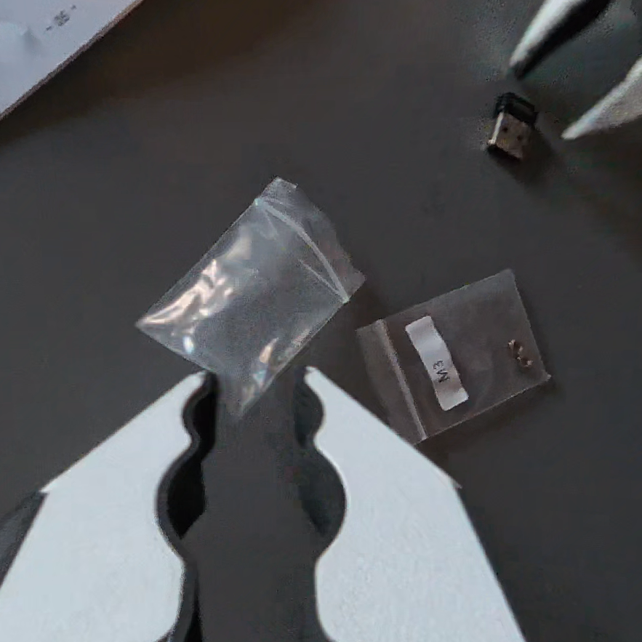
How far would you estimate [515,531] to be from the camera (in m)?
0.191

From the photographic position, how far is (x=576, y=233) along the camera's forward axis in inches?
8.87

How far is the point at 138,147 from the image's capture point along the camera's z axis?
0.562ft

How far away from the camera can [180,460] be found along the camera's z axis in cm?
9.7

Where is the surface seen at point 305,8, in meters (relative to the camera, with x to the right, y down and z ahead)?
(-0.007, -0.092, 0.202)

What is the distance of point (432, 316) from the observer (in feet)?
0.643

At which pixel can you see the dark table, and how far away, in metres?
(46, 275), 0.153 metres

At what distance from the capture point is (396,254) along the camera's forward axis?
0.196 m

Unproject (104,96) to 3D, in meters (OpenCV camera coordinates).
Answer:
(-0.061, -0.059, 0.171)

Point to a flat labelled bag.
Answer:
(454, 355)

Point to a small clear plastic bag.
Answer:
(249,291)

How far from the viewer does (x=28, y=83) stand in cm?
16.1

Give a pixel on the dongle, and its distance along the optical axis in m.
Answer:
(512, 126), 0.218 m

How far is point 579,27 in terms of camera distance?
8.66 inches
